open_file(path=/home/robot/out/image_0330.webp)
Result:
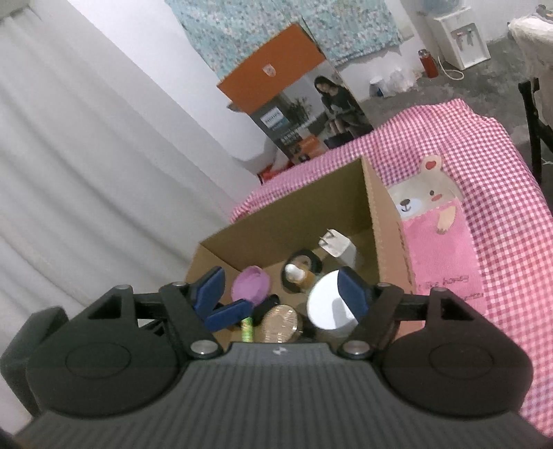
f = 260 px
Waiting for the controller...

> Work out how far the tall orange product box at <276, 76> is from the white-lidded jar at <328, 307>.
103.1 cm
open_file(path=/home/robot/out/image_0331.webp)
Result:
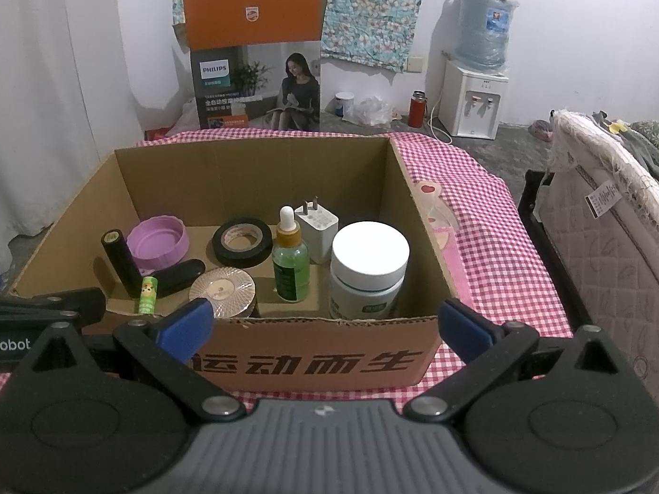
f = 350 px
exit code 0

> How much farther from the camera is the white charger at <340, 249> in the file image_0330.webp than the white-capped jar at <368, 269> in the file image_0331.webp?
8.9 cm
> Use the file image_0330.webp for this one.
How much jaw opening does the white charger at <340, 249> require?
2.8 cm
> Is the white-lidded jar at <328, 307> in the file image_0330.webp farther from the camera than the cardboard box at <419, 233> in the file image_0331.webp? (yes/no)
no
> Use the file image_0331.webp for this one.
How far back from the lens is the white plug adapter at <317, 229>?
34.1 cm
